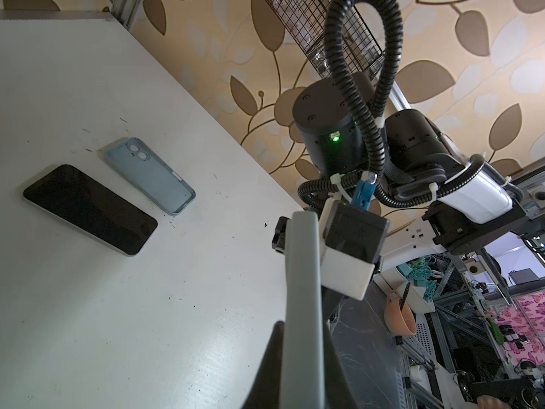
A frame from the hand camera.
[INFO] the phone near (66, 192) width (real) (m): 0.067
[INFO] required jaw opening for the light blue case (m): 0.074
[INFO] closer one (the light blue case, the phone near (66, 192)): phone
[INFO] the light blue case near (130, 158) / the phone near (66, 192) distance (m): 0.115
